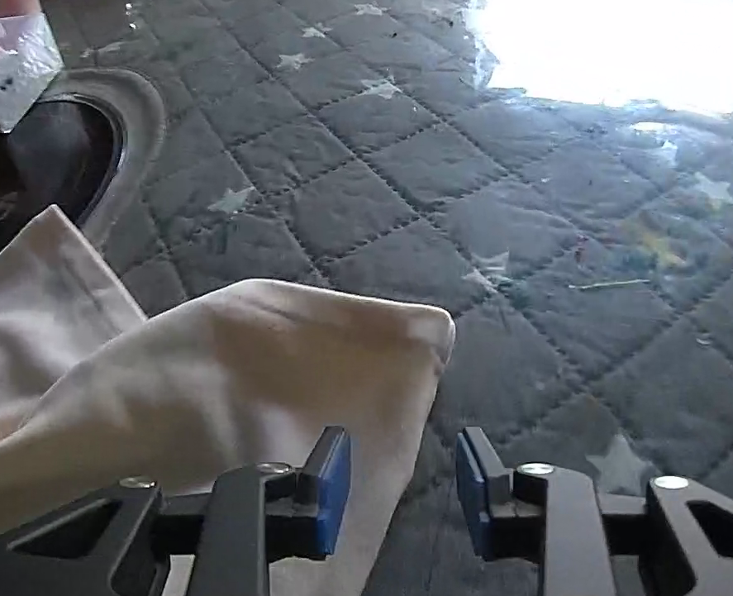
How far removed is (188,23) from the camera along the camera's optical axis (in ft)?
1.493

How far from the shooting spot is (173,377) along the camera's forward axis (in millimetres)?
194

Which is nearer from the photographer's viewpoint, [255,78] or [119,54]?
[255,78]

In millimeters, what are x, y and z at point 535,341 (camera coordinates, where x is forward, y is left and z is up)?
(221, -63, -16)

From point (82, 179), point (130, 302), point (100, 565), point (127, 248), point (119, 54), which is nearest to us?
point (100, 565)

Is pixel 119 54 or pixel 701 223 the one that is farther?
pixel 119 54

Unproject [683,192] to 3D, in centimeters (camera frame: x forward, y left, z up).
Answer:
(26.9, -15.4, 5.2)

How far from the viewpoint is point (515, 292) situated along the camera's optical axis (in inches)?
9.40

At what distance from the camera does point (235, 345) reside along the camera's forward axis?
0.205 m

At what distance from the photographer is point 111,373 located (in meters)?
0.193

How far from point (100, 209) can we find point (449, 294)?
0.191m

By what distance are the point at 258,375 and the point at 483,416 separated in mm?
77

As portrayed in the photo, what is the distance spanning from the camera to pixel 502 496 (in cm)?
9.5

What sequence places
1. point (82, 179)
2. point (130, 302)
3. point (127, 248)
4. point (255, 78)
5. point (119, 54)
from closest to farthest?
point (130, 302) < point (127, 248) < point (82, 179) < point (255, 78) < point (119, 54)

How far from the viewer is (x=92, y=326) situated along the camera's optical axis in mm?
242

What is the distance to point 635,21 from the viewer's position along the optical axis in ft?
1.301

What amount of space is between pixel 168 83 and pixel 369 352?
0.279 meters

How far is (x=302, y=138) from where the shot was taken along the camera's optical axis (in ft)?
1.057

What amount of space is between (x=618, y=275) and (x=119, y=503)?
0.700 feet

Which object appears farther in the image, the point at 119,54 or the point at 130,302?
the point at 119,54

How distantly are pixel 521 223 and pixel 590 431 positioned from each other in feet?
0.342

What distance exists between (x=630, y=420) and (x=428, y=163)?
16.1 cm

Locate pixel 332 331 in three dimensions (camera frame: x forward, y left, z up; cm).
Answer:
(20.7, 1.1, -1.1)
